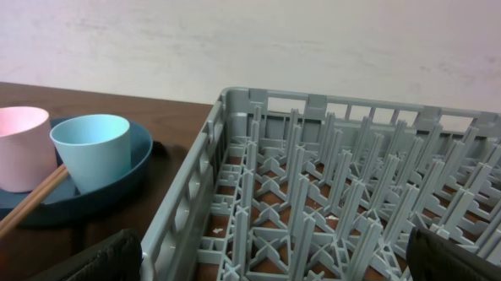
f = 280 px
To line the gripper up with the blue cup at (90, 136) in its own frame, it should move 21.1 centimeters left and 4.7 centimeters down.
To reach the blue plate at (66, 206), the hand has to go left.
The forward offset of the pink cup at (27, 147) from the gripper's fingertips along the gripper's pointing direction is 19.1 centimeters.
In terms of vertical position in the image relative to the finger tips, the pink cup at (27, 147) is further up.
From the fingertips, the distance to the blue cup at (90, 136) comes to 31.3 centimeters.
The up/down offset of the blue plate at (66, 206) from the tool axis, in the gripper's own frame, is 8.9 centimeters down.
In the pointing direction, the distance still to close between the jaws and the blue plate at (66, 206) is 14.6 centimeters.
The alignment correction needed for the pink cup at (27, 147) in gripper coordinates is 25.8 centimeters left and 4.6 centimeters down.
